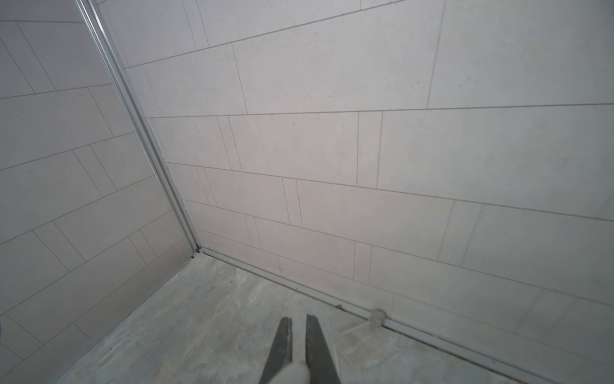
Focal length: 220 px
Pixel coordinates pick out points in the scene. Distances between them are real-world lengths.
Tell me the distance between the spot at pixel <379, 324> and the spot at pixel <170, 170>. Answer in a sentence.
The distance is about 29.0 in.

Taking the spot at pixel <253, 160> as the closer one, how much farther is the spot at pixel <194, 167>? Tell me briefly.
Roughly 5.1 in.

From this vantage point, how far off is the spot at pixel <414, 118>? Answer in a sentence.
Its depth is about 12.1 in.

